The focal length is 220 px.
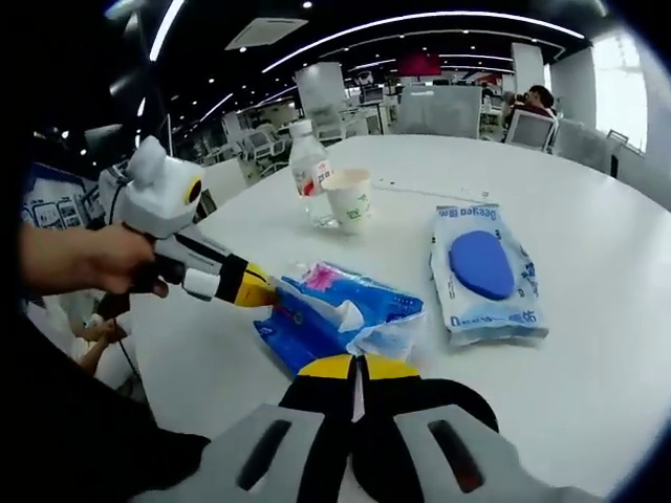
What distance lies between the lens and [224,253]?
7.79 inches

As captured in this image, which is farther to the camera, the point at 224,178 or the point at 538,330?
the point at 224,178

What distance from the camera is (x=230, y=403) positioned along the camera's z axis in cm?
16.2

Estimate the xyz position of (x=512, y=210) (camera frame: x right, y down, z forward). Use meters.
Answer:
(0.284, -0.082, 0.325)

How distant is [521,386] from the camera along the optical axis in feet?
0.422

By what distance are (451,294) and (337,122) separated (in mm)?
3171

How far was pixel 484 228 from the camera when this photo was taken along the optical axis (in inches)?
10.99

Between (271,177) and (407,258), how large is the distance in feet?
2.144

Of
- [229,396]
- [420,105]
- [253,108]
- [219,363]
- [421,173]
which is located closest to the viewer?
[229,396]

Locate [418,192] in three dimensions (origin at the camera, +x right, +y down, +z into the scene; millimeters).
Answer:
(126, -127, 421)

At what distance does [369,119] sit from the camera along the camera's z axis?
337.3 cm

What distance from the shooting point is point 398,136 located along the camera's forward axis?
905mm

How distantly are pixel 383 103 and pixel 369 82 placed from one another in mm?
490

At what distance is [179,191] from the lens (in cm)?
13.3

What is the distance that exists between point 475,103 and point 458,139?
0.870 feet

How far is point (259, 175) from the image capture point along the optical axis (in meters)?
3.655

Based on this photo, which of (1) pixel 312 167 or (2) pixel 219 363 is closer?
(2) pixel 219 363

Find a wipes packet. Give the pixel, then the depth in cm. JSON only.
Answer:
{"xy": [482, 275], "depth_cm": 21.9}
